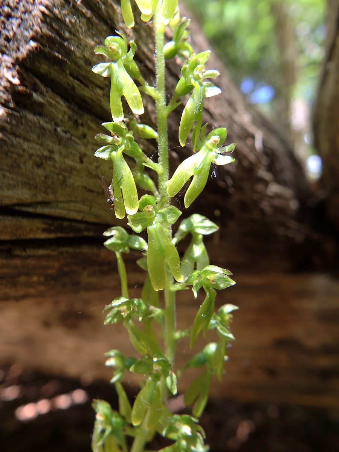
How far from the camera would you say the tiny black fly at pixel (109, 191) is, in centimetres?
Depth: 7.7 cm.

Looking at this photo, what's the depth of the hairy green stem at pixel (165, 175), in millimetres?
Roughly 69 mm.

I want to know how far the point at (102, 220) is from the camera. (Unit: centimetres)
8.2 cm, roughly.

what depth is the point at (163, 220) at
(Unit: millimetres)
About 64 mm.

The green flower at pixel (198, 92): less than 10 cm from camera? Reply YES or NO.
YES.

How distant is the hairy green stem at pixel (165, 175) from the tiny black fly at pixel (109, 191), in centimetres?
My estimate is 1.3 cm.

